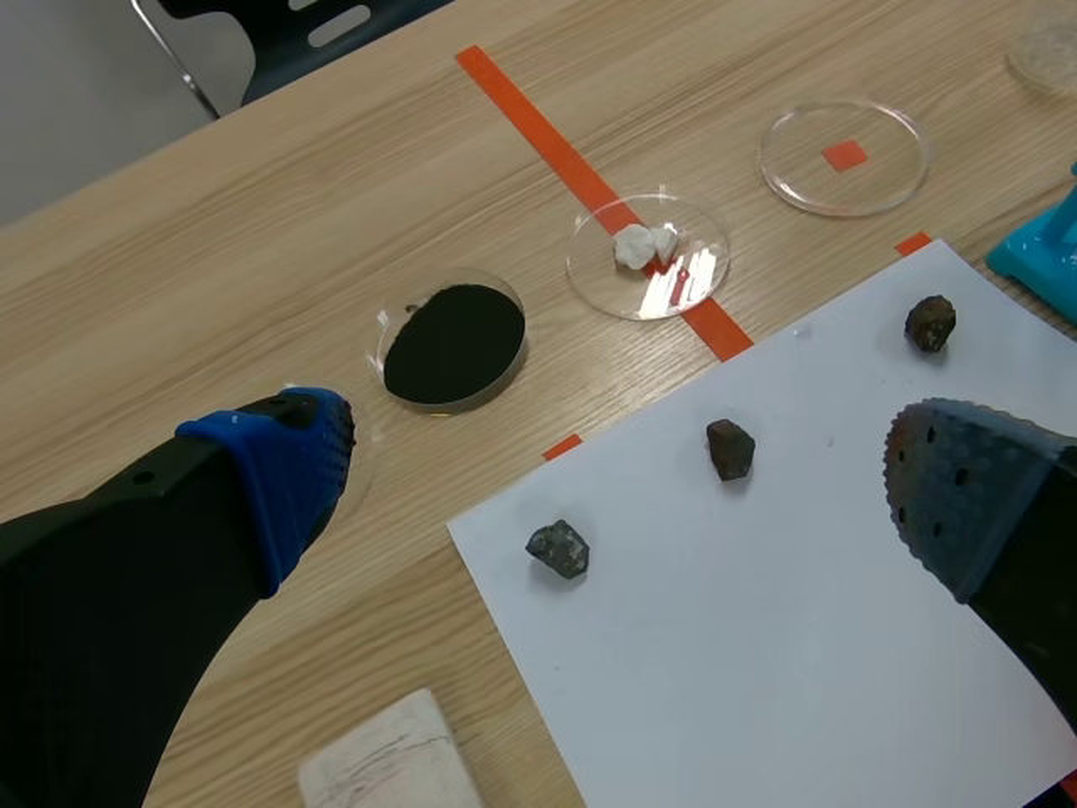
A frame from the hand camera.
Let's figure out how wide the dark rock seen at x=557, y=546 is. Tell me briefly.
Approximately 0.7 inches.
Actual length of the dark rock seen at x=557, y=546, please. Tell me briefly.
Roughly 1.1 inches.
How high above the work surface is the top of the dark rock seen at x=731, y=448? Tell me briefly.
It reaches 0.7 inches.
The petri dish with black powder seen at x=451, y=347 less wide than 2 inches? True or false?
false
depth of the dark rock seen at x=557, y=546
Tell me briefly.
Looks like 11.1 inches.
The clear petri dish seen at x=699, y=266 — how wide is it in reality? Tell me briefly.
Just about 3.5 inches.
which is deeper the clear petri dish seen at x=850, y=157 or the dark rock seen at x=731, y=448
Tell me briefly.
The clear petri dish, it's more distant.
